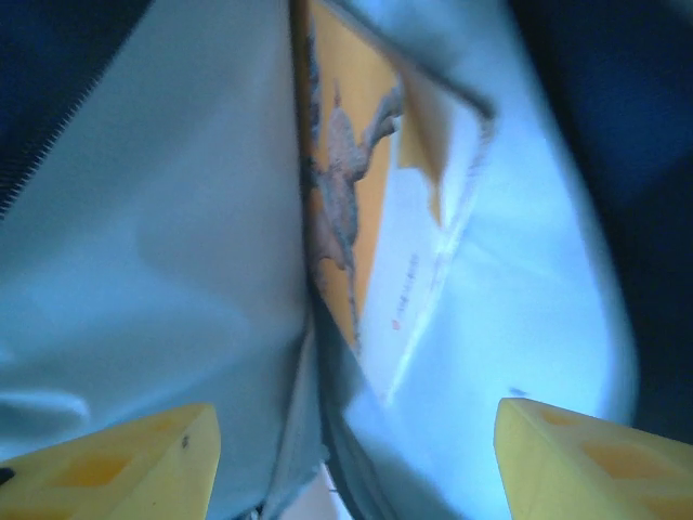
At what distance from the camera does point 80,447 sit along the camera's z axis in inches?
2.78

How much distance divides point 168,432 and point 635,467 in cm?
7.8

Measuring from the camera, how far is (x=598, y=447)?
6.9 cm

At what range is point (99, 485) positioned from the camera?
2.40 inches

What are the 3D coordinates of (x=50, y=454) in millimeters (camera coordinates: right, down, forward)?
(-48, 31, 68)

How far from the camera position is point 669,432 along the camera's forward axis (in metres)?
0.12

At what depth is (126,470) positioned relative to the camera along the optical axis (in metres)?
0.06

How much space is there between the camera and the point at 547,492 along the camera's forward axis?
6.9 cm

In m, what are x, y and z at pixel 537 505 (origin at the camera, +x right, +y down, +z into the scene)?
(0.033, 0.042, 0.073)

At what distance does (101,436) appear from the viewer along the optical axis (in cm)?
7.4

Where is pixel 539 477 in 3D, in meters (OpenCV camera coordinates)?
(0.033, 0.036, 0.072)

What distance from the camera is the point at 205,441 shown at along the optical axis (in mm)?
86

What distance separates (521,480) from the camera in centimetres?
8.0
